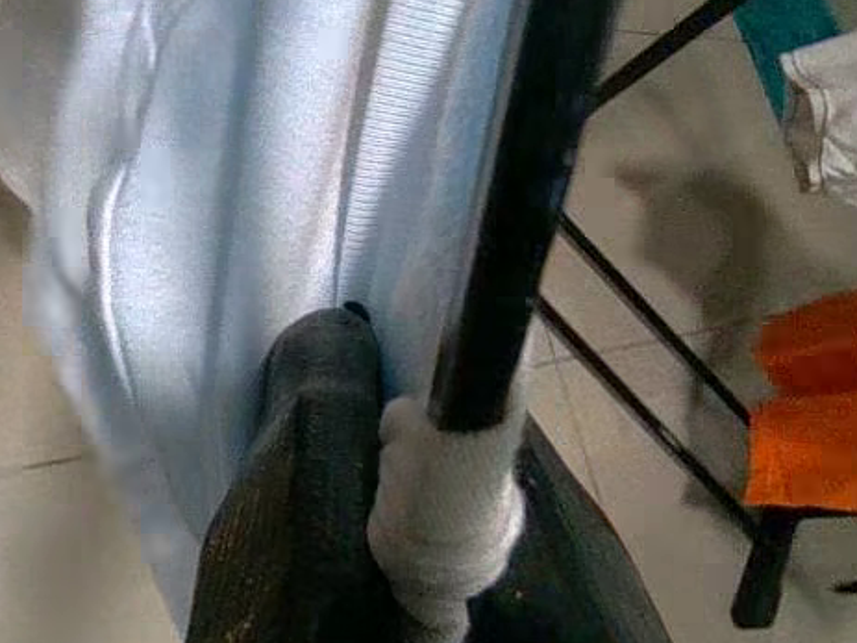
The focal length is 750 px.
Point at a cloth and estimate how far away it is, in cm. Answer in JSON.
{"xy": [846, 121], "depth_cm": 73.8}
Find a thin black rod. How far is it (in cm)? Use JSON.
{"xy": [645, 60], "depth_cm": 77.5}
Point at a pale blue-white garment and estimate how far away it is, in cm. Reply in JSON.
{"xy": [247, 65], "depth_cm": 9.9}
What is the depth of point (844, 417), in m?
0.818
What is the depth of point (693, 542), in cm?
98.6
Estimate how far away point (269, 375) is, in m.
0.085
